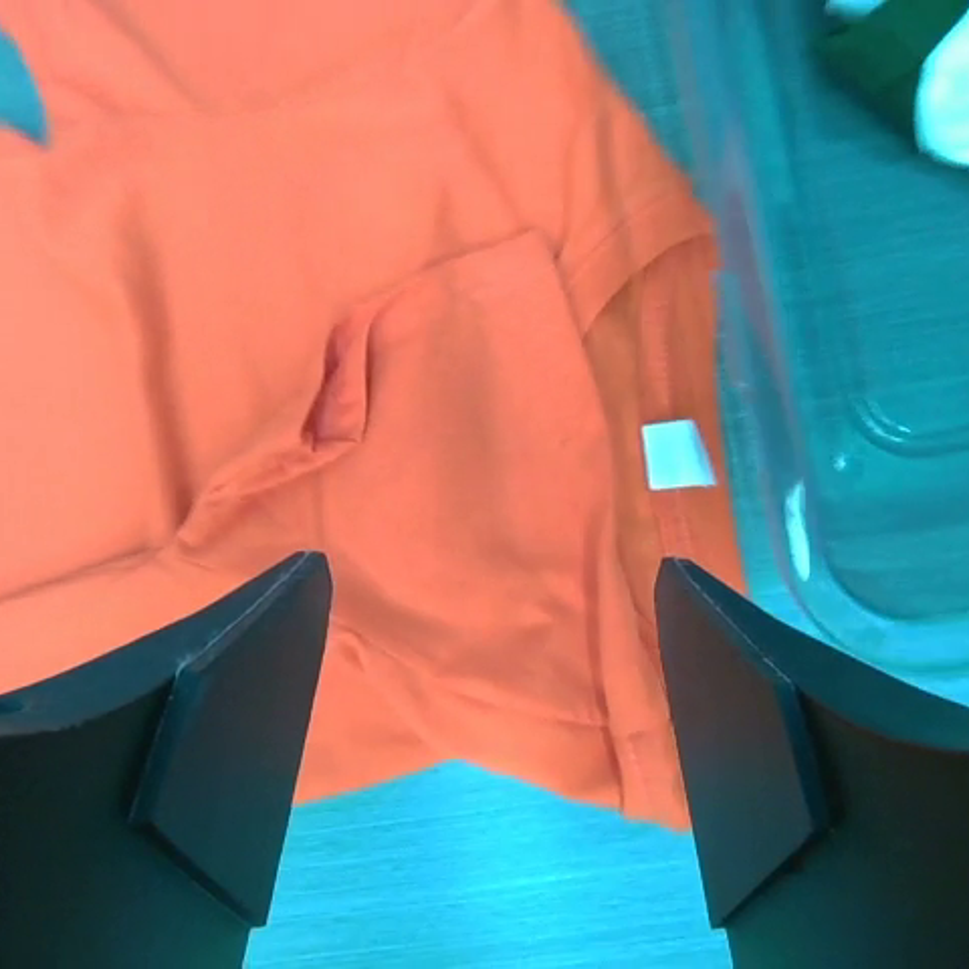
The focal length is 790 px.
How close are the fingertips to the orange cloth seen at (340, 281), distance-wise, in mm? No need to be exact. -> roughly 212mm
